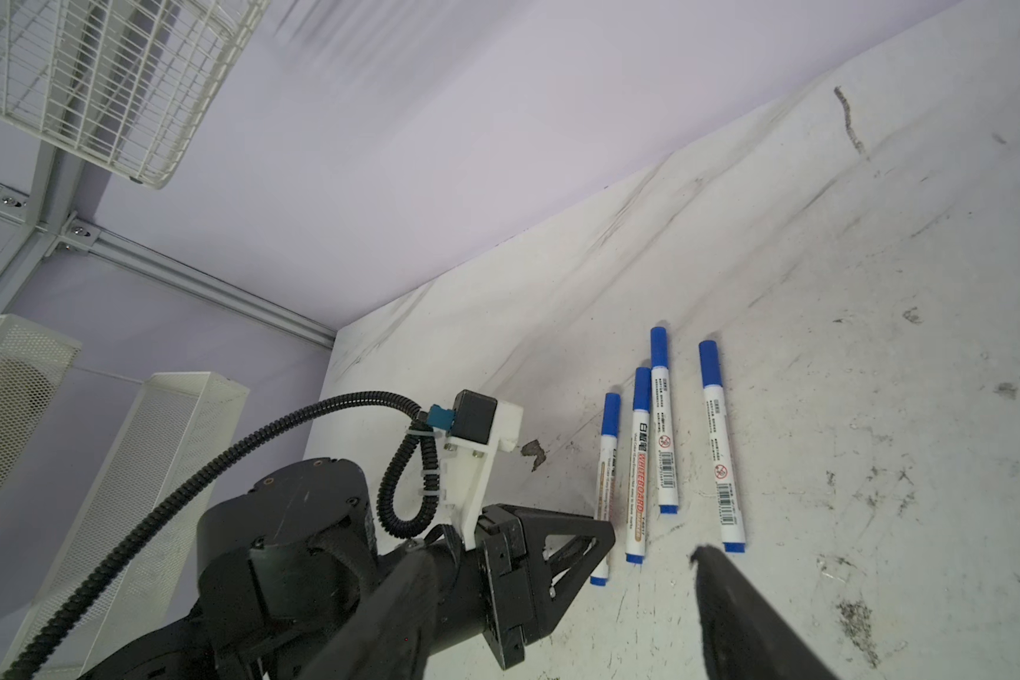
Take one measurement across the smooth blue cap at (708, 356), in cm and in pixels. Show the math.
True size ≈ 3.3 cm
Edges: (707, 340), (712, 385)
Apparent size = √((712 − 707)² + (385 − 340)²) = 45 px
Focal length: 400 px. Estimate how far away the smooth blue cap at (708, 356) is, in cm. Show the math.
Depth = focal length × true size ÷ apparent size = 400 × 3.3 ÷ 45 = 29.3 cm
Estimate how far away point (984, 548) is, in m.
0.195
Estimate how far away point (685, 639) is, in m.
0.257
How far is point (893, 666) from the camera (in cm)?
19.9
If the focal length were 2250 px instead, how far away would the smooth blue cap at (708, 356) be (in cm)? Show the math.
Depth = focal length × true size ÷ apparent size = 2250 × 3.3 ÷ 45 = 165.0 cm
